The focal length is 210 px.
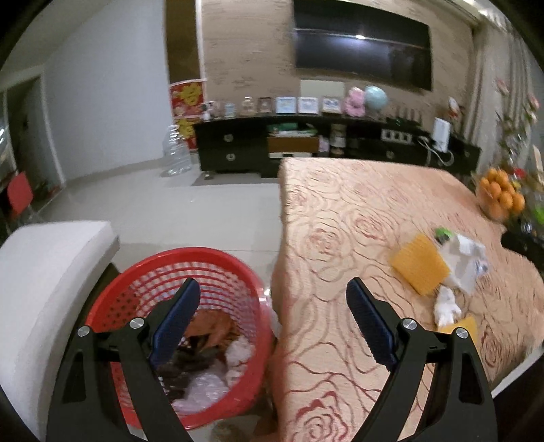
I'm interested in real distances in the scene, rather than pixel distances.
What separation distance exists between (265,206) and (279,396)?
1.059m

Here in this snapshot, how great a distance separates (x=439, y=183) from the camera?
514 millimetres

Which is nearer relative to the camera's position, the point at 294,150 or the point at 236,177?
the point at 294,150

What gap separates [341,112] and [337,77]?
46.2 centimetres

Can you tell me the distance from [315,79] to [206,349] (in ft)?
5.942

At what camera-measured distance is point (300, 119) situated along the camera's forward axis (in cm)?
122.0

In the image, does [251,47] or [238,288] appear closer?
[238,288]

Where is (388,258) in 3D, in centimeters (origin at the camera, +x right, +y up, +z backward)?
(18.1, -4.9, -29.2)

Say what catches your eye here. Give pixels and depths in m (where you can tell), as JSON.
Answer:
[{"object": "white padded seat", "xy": [44, 269]}, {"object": "red mesh basket", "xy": [142, 282]}, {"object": "large water bottle", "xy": [175, 153]}, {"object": "dark TV cabinet", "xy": [306, 142], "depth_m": 1.349}]

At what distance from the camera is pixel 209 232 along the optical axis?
101.4 centimetres

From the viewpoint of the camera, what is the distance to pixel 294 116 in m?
1.208

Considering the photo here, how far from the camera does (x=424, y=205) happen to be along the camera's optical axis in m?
0.408

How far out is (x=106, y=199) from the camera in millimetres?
1459

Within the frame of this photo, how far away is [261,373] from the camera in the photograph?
4.53 inches

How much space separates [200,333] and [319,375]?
0.525 feet

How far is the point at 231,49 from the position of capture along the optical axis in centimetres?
123.7

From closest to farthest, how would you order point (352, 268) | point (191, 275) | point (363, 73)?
point (191, 275)
point (352, 268)
point (363, 73)

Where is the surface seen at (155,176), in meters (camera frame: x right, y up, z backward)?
(-1.076, 0.460, -1.690)
